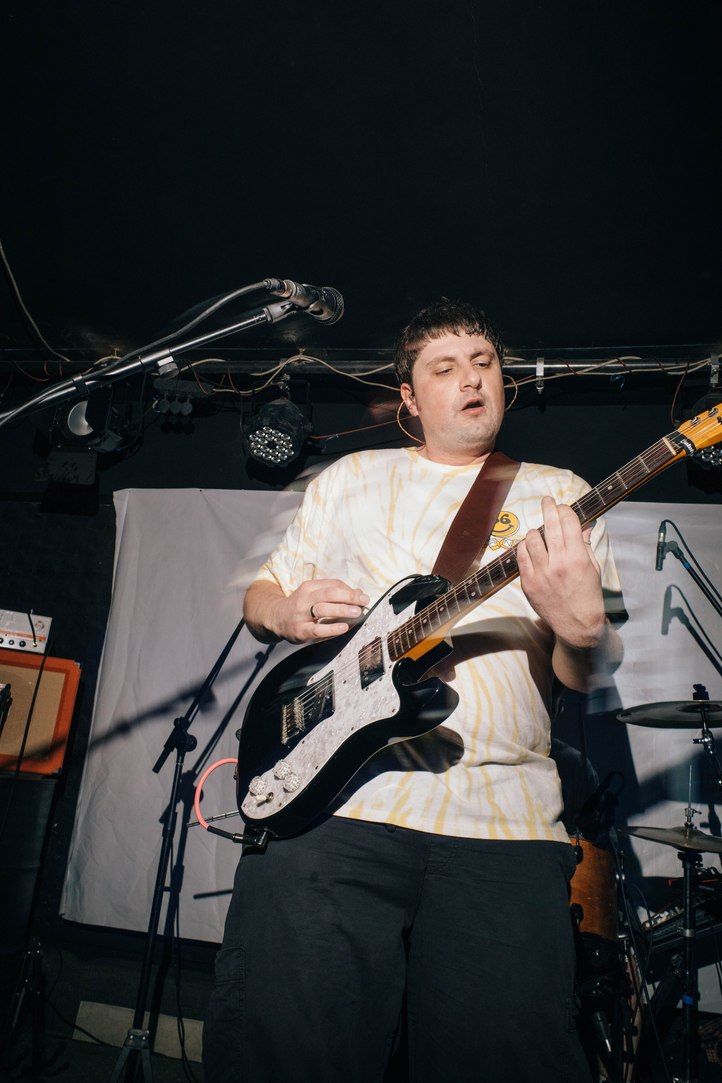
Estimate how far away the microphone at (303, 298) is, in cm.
105.7
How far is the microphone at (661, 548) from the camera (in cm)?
246.0
